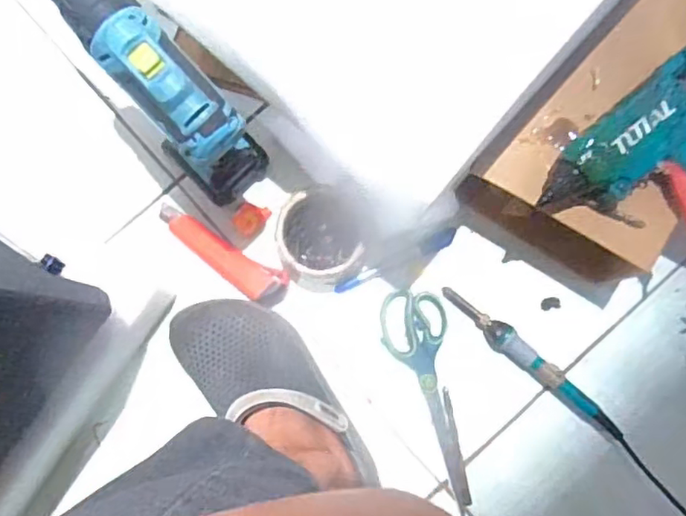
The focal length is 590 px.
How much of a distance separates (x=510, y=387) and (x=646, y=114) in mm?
272

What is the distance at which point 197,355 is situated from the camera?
21.17 inches

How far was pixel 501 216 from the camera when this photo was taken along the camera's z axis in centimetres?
59.0

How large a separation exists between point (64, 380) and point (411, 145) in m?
0.378

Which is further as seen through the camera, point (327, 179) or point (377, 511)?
point (327, 179)

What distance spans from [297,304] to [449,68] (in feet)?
0.901

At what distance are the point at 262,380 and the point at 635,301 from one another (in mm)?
366

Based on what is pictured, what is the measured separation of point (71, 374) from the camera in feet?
1.581

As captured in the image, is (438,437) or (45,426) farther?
(438,437)

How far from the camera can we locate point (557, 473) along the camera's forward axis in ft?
1.835

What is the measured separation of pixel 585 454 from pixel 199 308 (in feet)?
1.272

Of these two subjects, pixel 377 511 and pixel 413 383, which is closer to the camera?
pixel 377 511

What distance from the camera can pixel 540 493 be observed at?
55.5cm

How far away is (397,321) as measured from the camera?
1.900 ft

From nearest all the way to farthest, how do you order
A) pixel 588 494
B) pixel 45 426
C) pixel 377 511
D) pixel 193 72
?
pixel 377 511
pixel 193 72
pixel 45 426
pixel 588 494

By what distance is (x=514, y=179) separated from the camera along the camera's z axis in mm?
503

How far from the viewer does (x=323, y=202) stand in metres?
0.591

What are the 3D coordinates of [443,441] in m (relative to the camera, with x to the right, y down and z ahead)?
(0.094, 0.174, 0.559)

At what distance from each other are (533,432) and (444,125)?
30.9 cm

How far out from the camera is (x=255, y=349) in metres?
0.549

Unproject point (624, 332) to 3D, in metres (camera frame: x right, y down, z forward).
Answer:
(0.271, 0.072, 0.577)

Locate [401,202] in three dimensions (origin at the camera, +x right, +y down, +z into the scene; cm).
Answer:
(5.7, -5.5, 58.9)

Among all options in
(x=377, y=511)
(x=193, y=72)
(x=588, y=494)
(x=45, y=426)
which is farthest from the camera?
(x=588, y=494)
